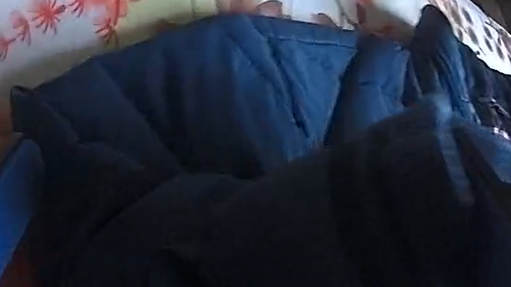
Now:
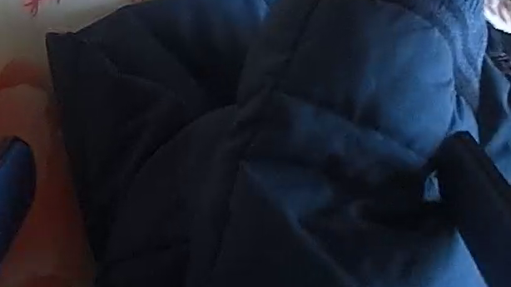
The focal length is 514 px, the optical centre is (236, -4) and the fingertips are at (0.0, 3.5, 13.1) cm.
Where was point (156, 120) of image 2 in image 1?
[117, 178]
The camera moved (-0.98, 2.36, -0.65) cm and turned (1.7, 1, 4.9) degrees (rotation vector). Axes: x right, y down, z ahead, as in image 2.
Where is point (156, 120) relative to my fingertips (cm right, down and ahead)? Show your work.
Same point in image 1: (117, 178)
Lens distortion: too large to triangulate
Depth ≈ 12.1 cm
Right of the camera = (x − centre x) × depth ÷ focal length = (156 − 236) × 12.1 ÷ 514 = -1.9 cm
Down from the camera = (y − centre y) × depth ÷ focal length = (120 − (-4)) × 12.1 ÷ 514 = 2.9 cm
Offset = (right, down, depth) − fingertips = (-1.9, 2.9, 12.1) − (0.0, 3.5, 13.1) = (-1.9, -0.6, -1.0) cm
Between the fingers? yes
